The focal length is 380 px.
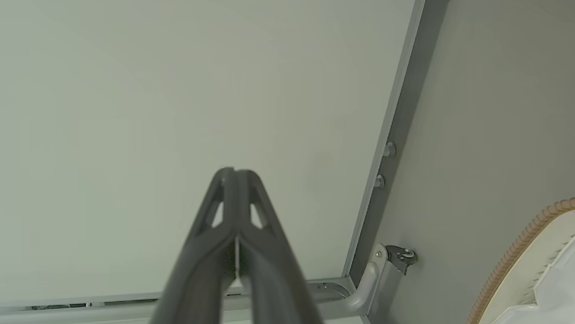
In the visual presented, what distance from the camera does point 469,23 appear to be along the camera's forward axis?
69.5cm

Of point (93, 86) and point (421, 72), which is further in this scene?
point (421, 72)

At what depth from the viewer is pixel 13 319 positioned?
79.1 cm

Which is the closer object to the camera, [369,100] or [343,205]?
[369,100]

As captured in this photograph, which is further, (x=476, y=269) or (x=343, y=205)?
(x=343, y=205)

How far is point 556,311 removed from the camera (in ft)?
1.566

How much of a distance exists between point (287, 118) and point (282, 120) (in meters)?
0.010

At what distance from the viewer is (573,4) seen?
52.1cm

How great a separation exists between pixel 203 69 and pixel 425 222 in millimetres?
555

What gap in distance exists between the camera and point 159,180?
76.8 centimetres

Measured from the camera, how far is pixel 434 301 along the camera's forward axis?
0.825m

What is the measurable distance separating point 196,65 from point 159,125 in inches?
5.58

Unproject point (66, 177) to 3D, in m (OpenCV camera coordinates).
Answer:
(-0.451, 0.034, 0.704)

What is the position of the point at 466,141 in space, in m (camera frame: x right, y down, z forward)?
(0.313, -0.038, 0.719)

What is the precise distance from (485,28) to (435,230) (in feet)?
1.279

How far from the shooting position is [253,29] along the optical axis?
2.148ft

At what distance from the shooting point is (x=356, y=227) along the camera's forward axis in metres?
0.986

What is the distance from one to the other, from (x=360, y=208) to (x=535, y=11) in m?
0.530

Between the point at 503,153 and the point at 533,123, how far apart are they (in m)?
0.070

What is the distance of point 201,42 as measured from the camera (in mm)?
642

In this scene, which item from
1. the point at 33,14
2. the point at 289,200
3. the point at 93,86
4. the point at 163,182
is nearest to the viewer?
the point at 33,14

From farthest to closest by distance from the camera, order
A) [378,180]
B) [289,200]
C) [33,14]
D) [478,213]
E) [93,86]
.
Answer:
[378,180] → [289,200] → [478,213] → [93,86] → [33,14]

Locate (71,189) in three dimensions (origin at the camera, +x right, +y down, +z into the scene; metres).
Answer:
(-0.449, 0.058, 0.720)
